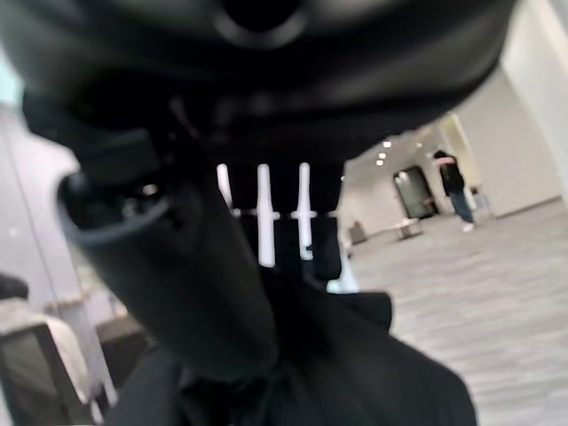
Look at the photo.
**Distance of pixel [228, 293] from the lens in cm?**
7.8 centimetres

**How far does pixel [239, 248] sit from pixel [186, 120] in cm?**
3.7 centimetres

**Pixel [261, 249] and pixel [186, 120]: which is further from the camera?**
pixel [261, 249]

**what is distance of pixel [239, 248] to the camera
(in cm)**
8.0 centimetres

**How far is pixel [312, 272] from me, looking through this camera in cm?**
14.1 centimetres

**Distance of pixel [193, 239] from the lens in cm?**
6.7 centimetres

**How far apart, point to point, are pixel [144, 208] and pixel [193, 239] in cm?**
1.3 centimetres

**camera to pixel [144, 208] distance pls
(in cm)**
6.3 centimetres

